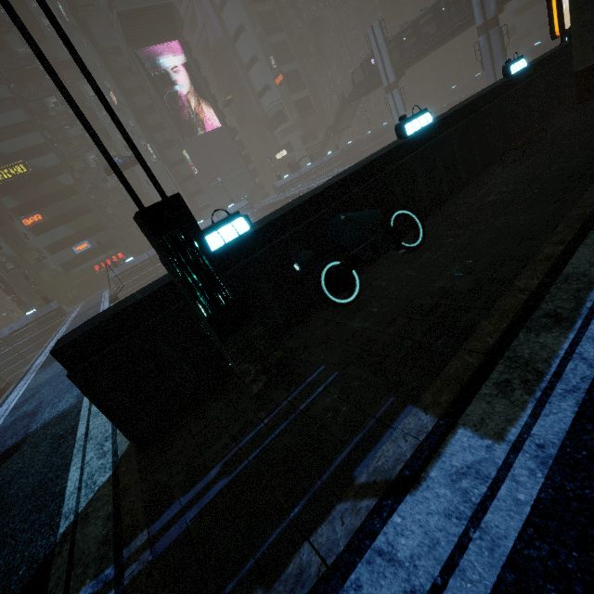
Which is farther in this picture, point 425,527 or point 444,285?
point 444,285

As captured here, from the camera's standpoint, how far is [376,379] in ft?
12.1

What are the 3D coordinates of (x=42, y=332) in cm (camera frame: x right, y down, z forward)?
(-3091, 434, 3603)

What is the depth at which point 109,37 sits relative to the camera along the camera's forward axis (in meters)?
48.4

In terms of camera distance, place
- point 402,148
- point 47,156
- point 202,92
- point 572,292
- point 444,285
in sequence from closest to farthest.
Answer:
1. point 572,292
2. point 444,285
3. point 402,148
4. point 47,156
5. point 202,92

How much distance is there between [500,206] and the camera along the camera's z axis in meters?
6.38

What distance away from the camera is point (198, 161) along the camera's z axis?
5441 cm

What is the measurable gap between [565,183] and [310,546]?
765cm

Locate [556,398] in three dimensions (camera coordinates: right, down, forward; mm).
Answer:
(2216, 868, 2537)

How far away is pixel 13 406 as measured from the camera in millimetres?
10391

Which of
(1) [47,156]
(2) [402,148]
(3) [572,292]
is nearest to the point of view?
(3) [572,292]

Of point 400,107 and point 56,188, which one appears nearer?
point 56,188

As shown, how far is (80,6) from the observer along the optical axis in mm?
46281

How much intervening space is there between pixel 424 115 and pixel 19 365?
1858 inches

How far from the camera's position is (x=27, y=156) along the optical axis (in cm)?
4131

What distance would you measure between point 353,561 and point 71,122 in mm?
60639

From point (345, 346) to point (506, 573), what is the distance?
9.67ft

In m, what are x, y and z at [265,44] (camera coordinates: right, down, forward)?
(-6.90, -56.10, 65.88)

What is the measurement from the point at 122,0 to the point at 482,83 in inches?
2982

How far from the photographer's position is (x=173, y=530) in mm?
3139

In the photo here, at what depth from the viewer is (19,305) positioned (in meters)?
44.1

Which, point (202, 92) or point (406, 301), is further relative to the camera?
point (202, 92)

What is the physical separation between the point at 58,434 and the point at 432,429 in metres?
7.84
